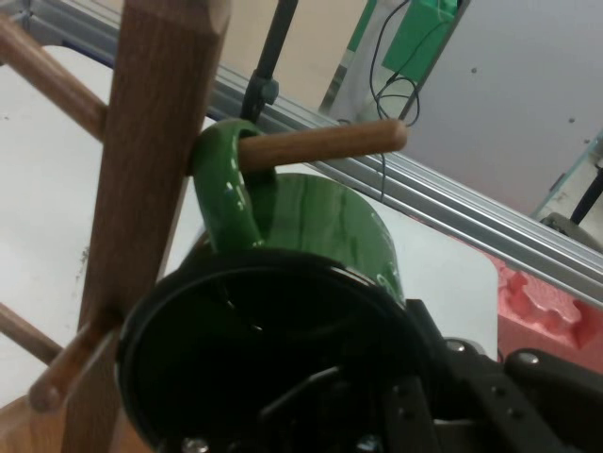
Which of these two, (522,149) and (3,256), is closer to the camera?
(3,256)

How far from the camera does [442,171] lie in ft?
3.417

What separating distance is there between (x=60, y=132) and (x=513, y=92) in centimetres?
70.9

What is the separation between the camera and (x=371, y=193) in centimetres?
87.5

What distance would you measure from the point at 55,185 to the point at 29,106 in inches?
4.84

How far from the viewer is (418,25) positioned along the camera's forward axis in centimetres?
241.7

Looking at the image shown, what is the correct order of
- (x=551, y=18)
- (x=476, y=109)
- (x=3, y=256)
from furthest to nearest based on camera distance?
(x=476, y=109) > (x=551, y=18) > (x=3, y=256)

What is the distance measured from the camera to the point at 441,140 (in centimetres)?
101.5

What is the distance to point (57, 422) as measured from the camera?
34.8 cm

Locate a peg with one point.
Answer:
[324,145]

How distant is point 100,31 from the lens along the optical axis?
2.756ft

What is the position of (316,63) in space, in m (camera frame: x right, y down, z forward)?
(0.021, -0.252, 0.885)

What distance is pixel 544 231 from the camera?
88.8 cm

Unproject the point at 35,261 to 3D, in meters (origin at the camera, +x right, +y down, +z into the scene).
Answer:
(-0.211, 0.028, 0.454)

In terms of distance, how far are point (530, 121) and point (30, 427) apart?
0.880 metres

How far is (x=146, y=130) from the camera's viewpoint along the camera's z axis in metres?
0.144

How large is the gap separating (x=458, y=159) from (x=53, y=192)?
724 millimetres

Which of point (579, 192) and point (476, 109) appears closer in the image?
point (476, 109)
